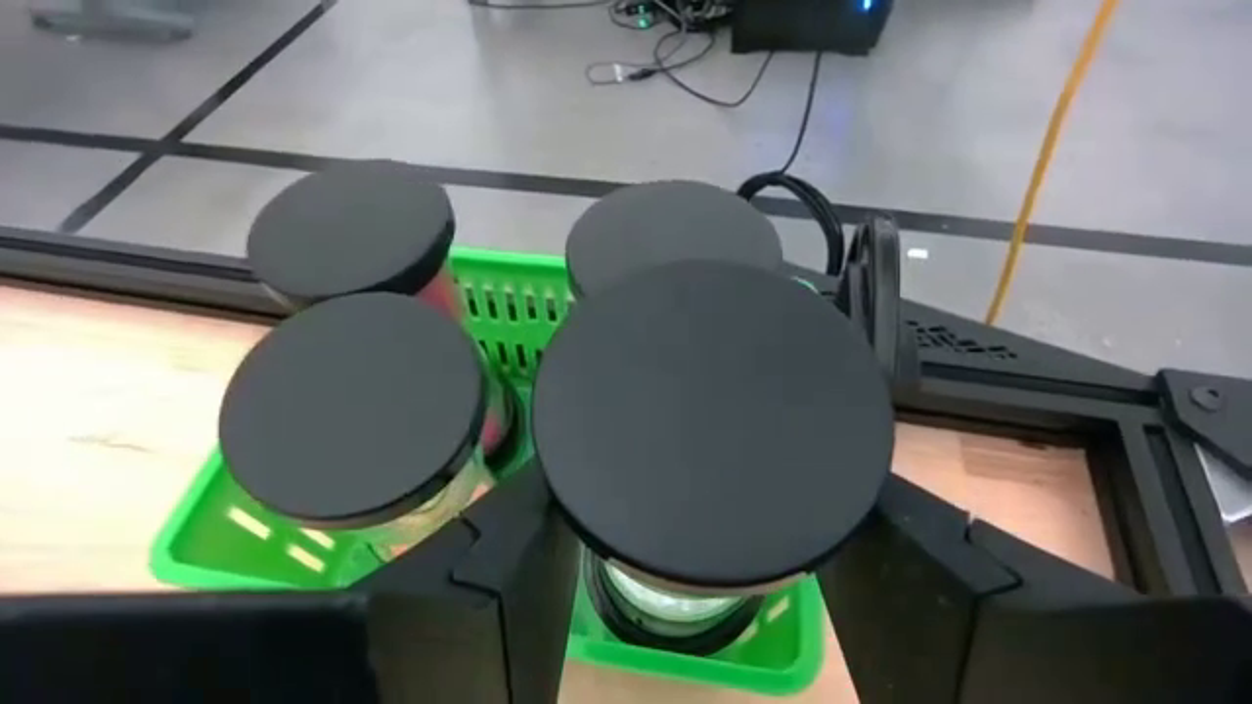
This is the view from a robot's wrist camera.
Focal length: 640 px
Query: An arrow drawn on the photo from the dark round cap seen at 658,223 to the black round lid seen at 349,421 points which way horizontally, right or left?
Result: left
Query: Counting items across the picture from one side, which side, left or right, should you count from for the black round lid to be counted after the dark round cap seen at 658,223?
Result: right
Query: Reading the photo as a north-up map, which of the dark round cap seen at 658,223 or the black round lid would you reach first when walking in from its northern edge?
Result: the dark round cap
